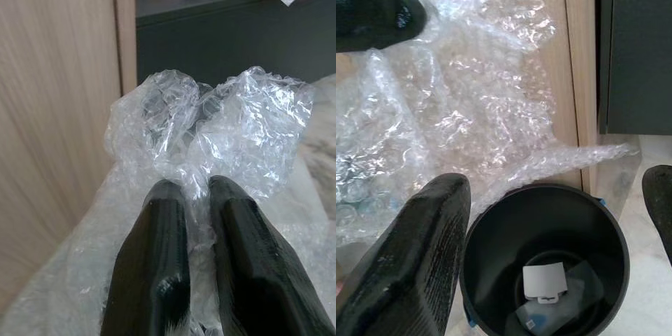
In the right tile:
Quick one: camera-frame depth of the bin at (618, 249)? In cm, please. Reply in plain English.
Relative to the camera, the bin at (618, 249) sits at a depth of 48.6 centimeters.
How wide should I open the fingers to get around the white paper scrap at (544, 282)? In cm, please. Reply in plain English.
The physical width of the white paper scrap at (544, 282) comes out to 10.2 centimeters.
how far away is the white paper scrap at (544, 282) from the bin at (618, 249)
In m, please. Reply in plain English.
Measured in 3D, the distance from the bin at (618, 249) to the white paper scrap at (544, 282) is 0.269 meters.
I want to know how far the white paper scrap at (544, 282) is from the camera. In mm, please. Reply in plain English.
In this image, the depth of the white paper scrap at (544, 282) is roughly 693 millimeters.
